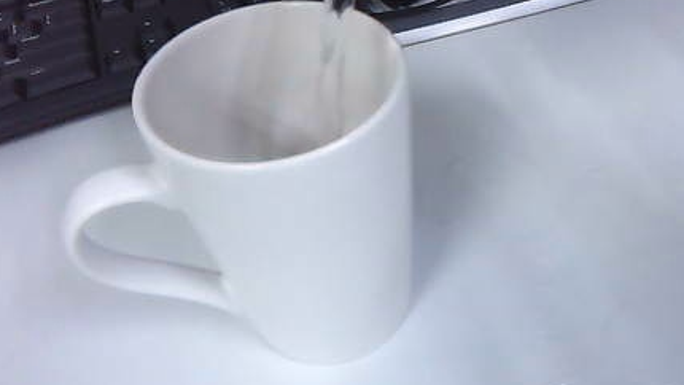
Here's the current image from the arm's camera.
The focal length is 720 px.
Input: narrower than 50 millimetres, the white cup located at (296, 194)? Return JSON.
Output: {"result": false}
